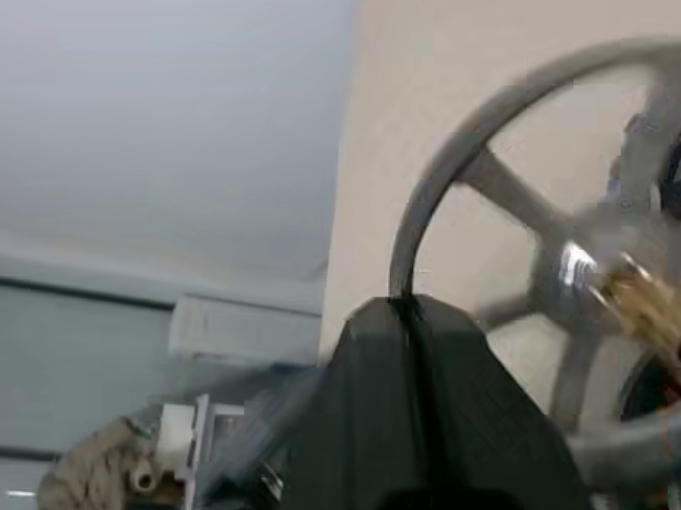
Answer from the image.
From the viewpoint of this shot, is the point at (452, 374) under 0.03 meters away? no
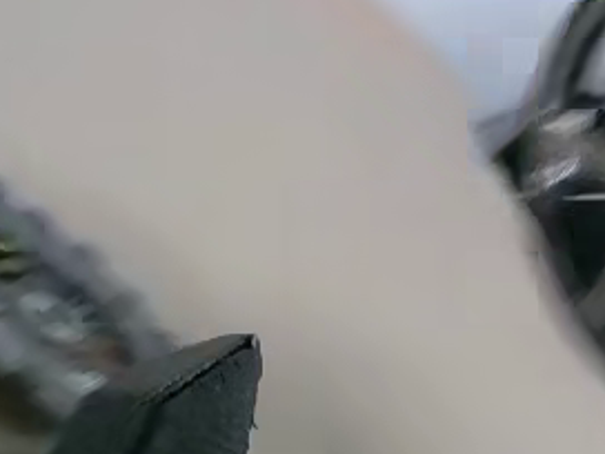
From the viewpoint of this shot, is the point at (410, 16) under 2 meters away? yes
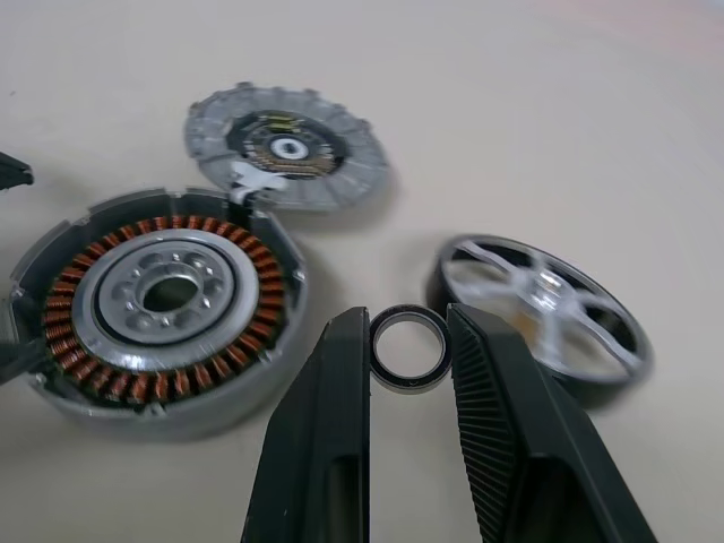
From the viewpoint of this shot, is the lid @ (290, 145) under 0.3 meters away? yes
